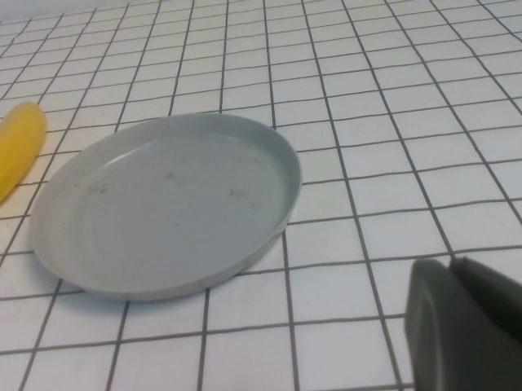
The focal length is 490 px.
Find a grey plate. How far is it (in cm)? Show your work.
Position in the image: (164, 204)
Opposite edges: (29, 236), (301, 180)
Span in the image = √((301 - 29)² + (236 - 180)²) = 278 px
True span ≈ 18.8 cm
Distance = focal length × true span / span in the image = 490 × 18.8 / 278 = 33.1 cm
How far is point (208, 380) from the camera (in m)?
0.254
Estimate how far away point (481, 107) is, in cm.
40.3
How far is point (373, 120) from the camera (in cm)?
40.8
